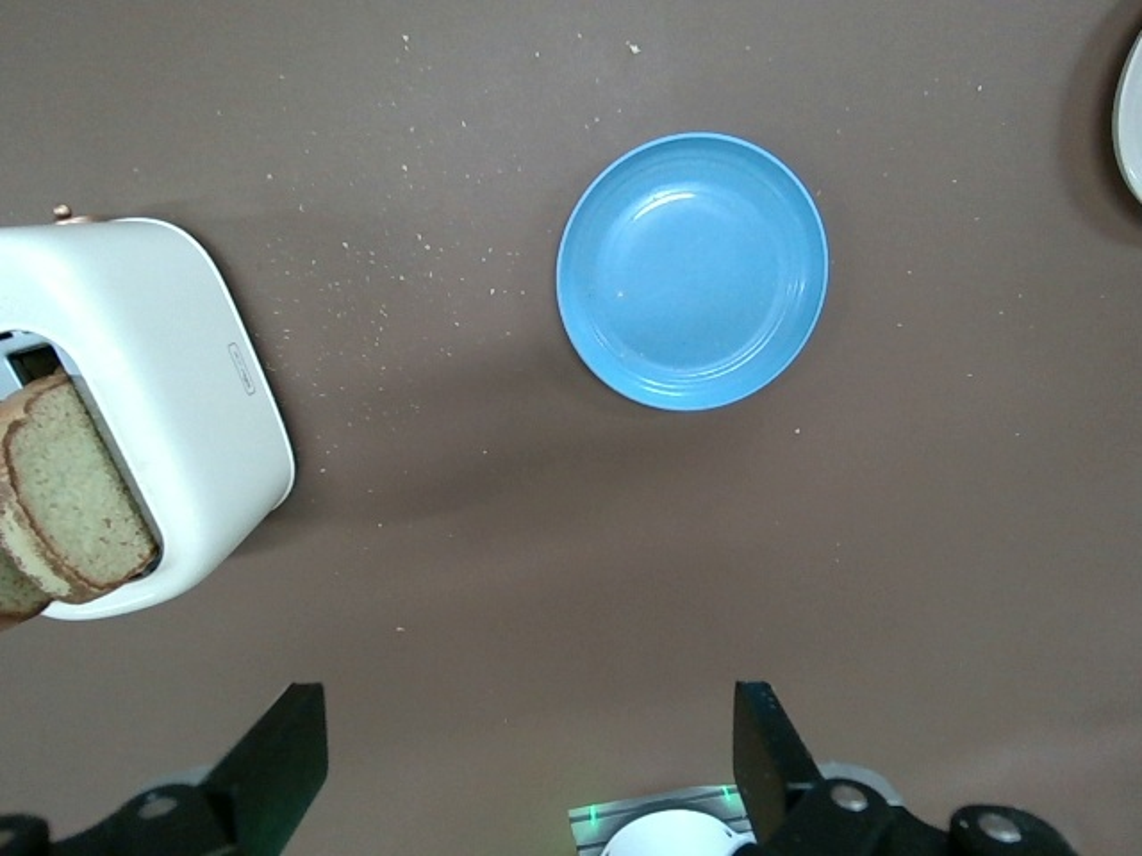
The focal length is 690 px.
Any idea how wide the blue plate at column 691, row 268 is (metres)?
Maybe 0.197 m.
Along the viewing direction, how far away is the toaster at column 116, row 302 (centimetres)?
That's 37.2 cm.
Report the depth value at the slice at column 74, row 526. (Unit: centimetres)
About 34.0 cm.
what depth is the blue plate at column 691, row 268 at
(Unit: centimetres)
Roughly 51.4 cm.
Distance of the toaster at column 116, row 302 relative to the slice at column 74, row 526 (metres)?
Just about 0.122 m.
